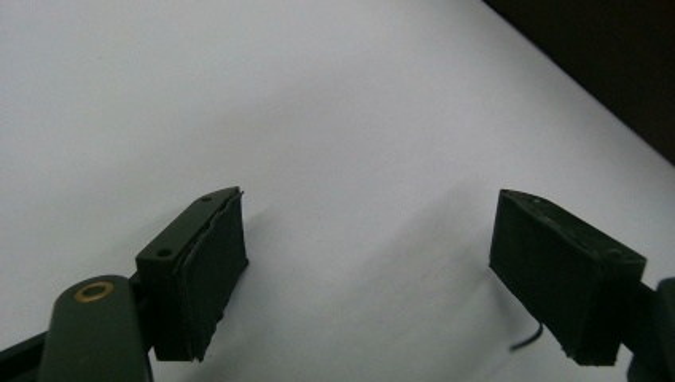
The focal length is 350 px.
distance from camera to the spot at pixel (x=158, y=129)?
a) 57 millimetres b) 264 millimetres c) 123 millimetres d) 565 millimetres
c
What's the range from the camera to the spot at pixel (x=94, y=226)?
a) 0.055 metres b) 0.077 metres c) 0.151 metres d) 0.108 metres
d
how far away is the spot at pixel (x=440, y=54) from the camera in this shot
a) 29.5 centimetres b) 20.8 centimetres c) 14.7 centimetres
c
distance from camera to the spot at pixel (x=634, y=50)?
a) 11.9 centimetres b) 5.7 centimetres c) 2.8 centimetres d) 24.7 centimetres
a
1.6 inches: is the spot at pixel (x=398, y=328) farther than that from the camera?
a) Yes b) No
a
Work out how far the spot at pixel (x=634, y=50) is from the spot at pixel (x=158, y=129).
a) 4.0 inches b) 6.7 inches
b
